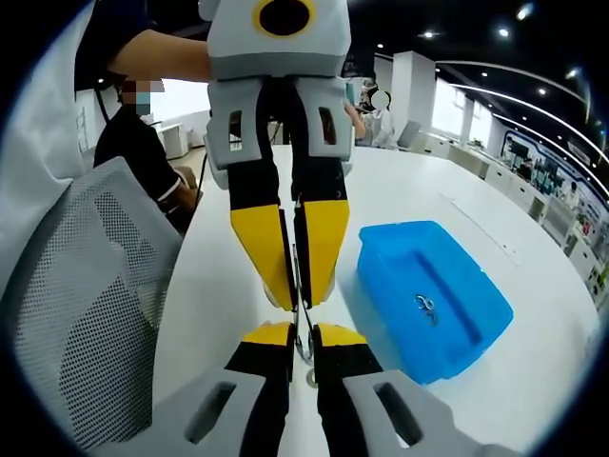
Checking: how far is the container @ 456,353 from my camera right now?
The depth is 0.131 meters.
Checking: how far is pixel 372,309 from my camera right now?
The depth is 0.186 meters.
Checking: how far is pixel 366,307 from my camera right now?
The depth is 0.188 meters.
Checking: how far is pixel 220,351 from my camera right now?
The depth is 0.140 meters.
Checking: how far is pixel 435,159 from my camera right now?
The depth is 0.846 meters.
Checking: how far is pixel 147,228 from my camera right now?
The depth is 0.208 meters.
